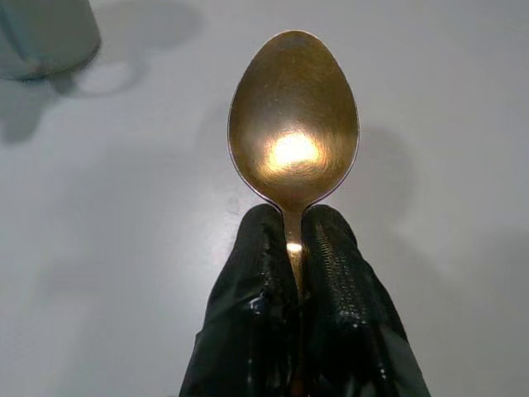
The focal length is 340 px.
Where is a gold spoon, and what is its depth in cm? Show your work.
Position in the image: (293, 119)
Endpoints: (227, 136), (342, 181)
Size in the image = sqrt((342 - 227)^2 + (181 - 136)^2) = 123 px
Physical size: about 4.2 cm
Distance from the camera = focal length * physical size / size in the image = 340 * 4.2 / 123 = 11.6 cm
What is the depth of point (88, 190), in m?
0.161
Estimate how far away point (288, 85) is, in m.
0.115
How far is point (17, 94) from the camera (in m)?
0.200
